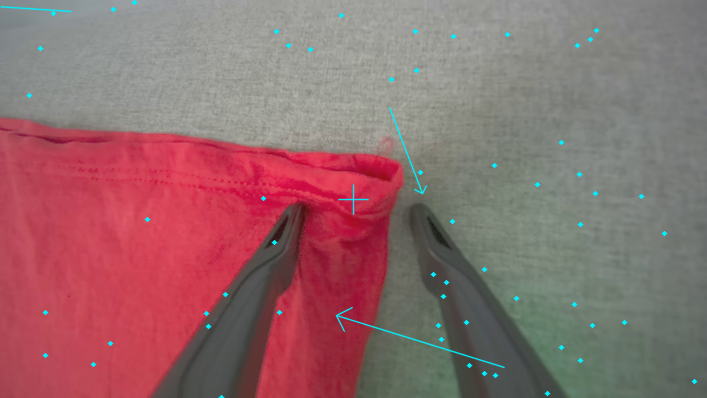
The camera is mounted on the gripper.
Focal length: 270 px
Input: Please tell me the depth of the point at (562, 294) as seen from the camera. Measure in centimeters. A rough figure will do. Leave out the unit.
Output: 8
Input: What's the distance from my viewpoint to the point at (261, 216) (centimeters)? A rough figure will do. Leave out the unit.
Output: 10
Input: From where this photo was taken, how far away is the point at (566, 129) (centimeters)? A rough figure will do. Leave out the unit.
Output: 9
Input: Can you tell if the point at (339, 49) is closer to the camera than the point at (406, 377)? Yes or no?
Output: no
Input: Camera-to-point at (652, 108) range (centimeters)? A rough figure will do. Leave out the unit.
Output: 9
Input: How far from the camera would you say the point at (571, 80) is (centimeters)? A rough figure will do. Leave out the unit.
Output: 9
